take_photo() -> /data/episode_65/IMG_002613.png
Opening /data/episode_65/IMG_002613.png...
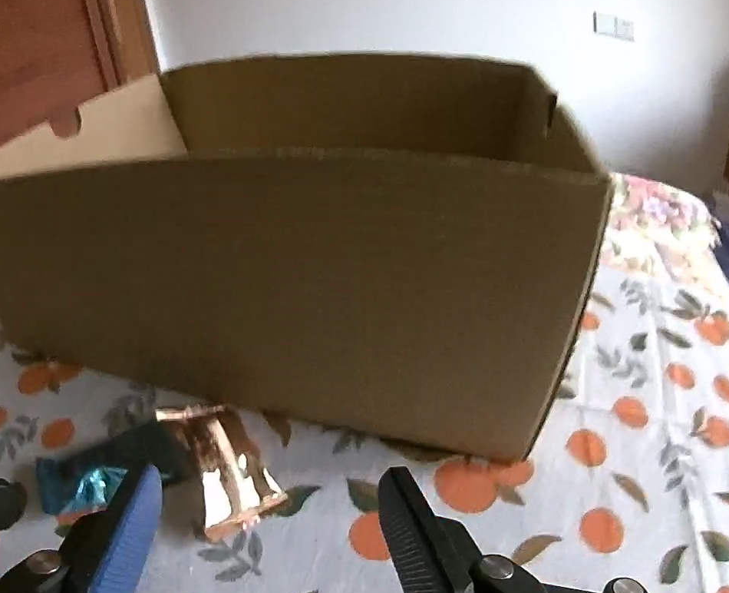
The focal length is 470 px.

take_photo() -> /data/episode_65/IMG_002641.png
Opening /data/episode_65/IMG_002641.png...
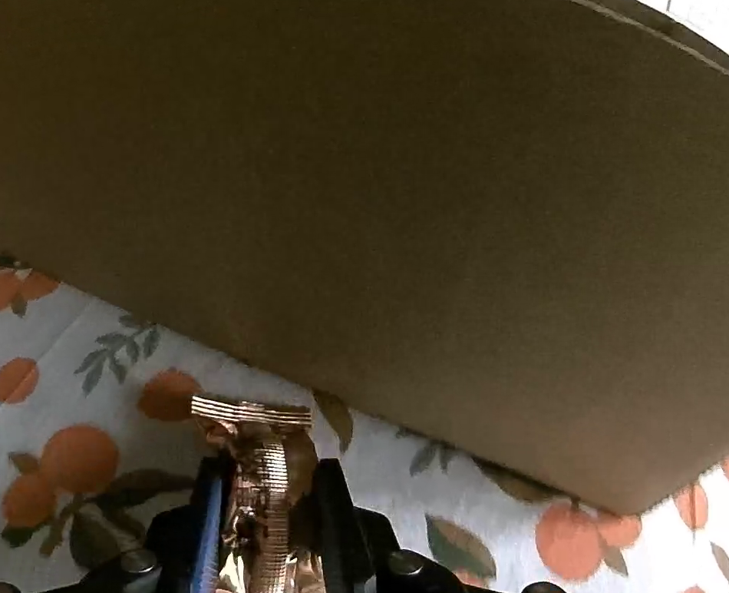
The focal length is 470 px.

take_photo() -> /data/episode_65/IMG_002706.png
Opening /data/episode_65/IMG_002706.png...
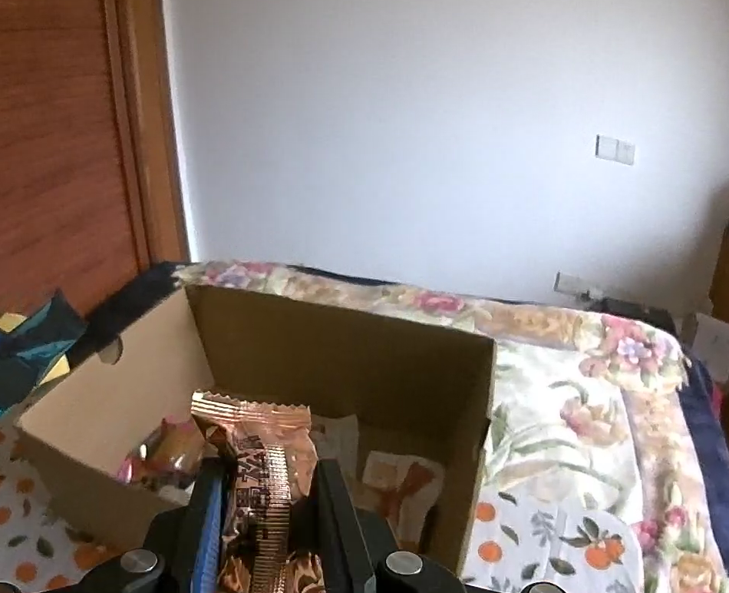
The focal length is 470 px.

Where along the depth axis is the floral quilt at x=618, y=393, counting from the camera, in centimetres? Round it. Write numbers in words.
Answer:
Ninety-five centimetres
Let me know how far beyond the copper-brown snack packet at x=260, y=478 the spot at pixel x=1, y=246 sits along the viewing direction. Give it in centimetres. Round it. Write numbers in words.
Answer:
Sixty-three centimetres
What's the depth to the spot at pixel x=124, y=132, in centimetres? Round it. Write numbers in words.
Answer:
One hundred four centimetres
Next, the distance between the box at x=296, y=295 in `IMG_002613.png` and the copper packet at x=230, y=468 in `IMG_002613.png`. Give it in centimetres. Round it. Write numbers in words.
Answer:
Seven centimetres
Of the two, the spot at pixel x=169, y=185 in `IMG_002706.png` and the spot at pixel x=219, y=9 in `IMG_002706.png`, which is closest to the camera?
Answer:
The spot at pixel x=219, y=9 in `IMG_002706.png`
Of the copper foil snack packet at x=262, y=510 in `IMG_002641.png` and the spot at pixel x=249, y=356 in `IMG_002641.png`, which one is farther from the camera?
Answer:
The spot at pixel x=249, y=356 in `IMG_002641.png`
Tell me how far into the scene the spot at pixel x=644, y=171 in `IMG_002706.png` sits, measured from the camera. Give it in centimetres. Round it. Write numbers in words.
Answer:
One hundred sixty-three centimetres
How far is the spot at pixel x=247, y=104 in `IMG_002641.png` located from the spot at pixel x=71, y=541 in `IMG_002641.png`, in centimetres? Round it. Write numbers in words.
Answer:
Twelve centimetres
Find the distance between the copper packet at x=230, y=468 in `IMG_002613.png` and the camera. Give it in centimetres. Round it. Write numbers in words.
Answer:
Seventeen centimetres
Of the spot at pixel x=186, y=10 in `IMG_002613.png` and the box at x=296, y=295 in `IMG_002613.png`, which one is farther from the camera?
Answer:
The spot at pixel x=186, y=10 in `IMG_002613.png`
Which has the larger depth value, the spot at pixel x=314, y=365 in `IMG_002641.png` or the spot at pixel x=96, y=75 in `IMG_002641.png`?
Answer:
The spot at pixel x=314, y=365 in `IMG_002641.png`
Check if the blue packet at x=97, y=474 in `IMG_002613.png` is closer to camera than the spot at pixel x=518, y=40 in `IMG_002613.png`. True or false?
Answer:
True
